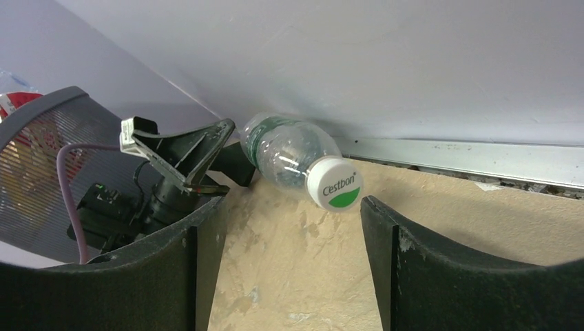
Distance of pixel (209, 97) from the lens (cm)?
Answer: The depth is 60.8 centimeters.
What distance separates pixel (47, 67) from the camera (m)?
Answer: 0.633 meters from the camera.
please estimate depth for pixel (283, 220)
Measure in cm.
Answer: Close to 28.7 centimeters.
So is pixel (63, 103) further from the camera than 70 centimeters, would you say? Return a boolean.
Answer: False
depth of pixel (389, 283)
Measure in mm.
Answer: The camera is 105 millimeters from pixel (389, 283).
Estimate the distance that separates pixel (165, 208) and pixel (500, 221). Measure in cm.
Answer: Roughly 34.9 centimeters.
